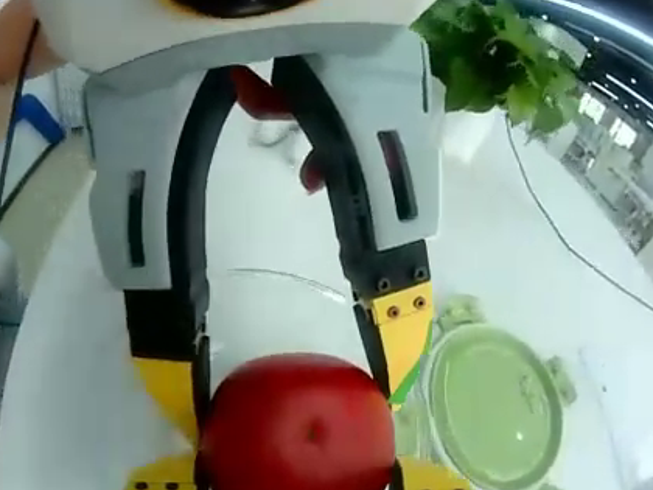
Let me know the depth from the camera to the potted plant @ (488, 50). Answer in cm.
36.7 cm.
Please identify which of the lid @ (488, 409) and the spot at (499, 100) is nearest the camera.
The lid @ (488, 409).
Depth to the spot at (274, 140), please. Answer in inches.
16.4 in.
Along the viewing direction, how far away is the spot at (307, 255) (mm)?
292 mm.
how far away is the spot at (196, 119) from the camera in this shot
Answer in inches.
3.3 in.
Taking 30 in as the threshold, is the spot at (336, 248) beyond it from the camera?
No.
